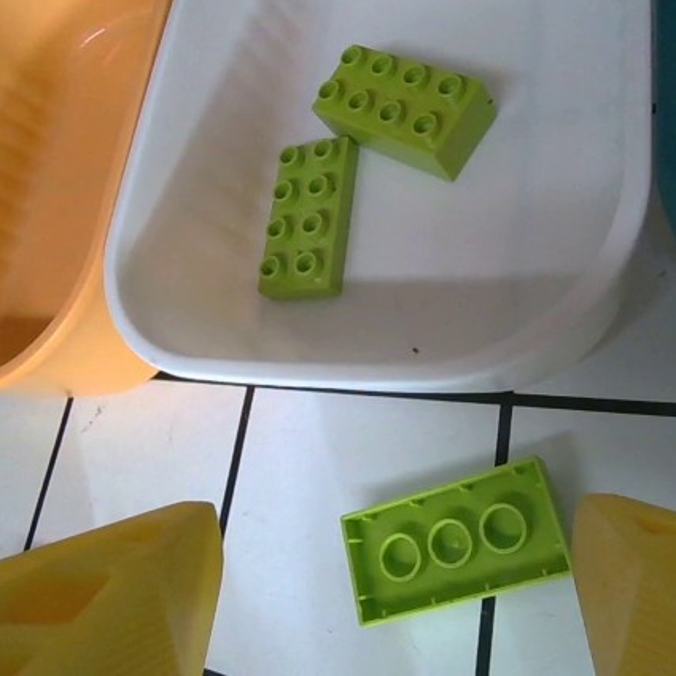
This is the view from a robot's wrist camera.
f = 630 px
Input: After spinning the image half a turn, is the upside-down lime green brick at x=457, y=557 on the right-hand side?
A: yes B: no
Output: B
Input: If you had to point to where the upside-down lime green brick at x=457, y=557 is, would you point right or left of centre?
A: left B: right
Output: B
